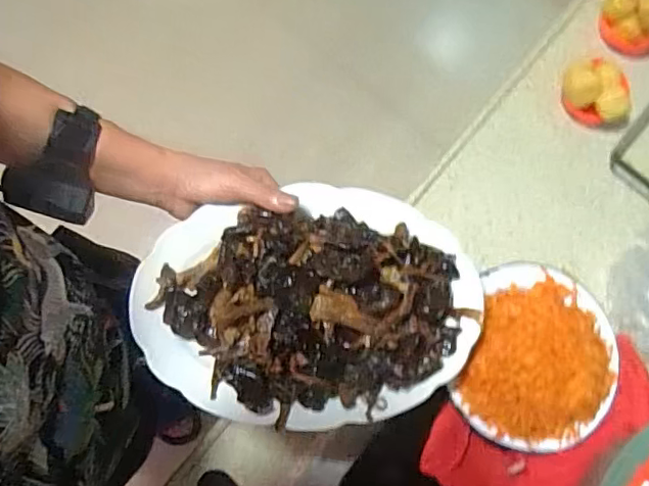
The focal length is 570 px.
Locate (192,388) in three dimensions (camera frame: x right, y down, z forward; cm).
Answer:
(-10.8, 11.9, 46.7)

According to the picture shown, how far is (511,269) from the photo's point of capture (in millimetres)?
563

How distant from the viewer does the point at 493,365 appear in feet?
1.705

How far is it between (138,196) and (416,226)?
25.1 centimetres

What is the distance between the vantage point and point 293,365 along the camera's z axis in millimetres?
464

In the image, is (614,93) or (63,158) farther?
(614,93)

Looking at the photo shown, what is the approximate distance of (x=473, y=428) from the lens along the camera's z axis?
529 millimetres

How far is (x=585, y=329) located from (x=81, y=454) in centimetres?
44.7

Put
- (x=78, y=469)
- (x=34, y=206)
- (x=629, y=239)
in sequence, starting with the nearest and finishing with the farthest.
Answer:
1. (x=78, y=469)
2. (x=34, y=206)
3. (x=629, y=239)

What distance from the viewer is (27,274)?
361 mm

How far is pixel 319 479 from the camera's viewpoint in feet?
2.006

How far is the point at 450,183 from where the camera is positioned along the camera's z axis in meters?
0.695

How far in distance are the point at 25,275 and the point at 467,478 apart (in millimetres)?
415

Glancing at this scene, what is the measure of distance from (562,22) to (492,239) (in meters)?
0.312

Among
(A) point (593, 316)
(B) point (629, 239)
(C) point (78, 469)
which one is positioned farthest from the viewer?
(B) point (629, 239)

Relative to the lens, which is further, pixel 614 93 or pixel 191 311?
pixel 614 93

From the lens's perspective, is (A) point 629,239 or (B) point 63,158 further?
(A) point 629,239

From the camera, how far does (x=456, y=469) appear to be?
1.736 ft

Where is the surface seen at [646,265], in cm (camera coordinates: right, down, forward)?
(37.0, 2.6, 65.7)

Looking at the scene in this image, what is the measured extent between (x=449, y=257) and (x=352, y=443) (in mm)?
240

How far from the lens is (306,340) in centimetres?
45.2

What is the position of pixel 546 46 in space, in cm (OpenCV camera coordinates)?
(28.9, -25.6, 74.4)

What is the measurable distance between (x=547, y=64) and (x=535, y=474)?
0.501 m
